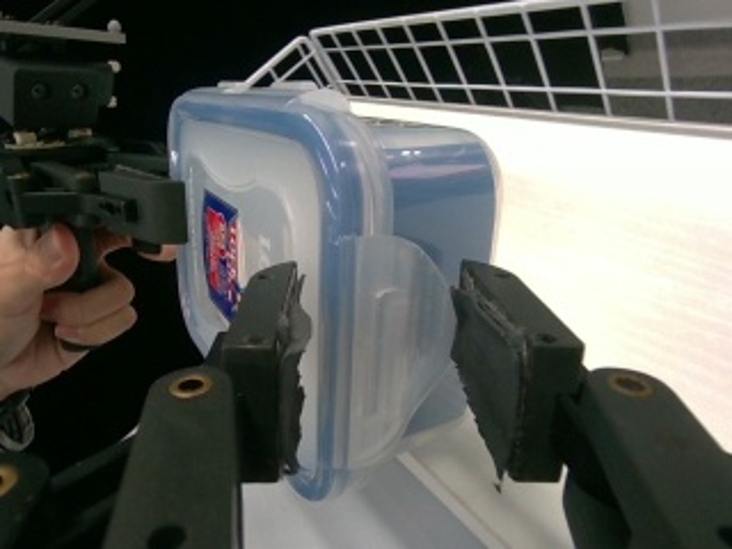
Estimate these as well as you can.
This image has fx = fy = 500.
Prompt: What's the depth of the point at x=582, y=465 in this frame, in cm? Roughly is fine.
Response: roughly 7 centimetres

Prompt: Along the viewing direction, how far away is the point at x=357, y=197, in cm? Roughly is fine.
Response: roughly 9 centimetres

Prompt: Guess how far the point at x=545, y=474 is from the lens. (Unit: cm) Roughly is fine.
Response: roughly 8 centimetres

Prompt: What's the range from the camera to the point at x=483, y=376, in cm? Roughly is fine.
Response: roughly 9 centimetres

Prompt: Which one is closer to the lens, the point at x=348, y=195 or the point at x=701, y=449, in this image?
Response: the point at x=701, y=449

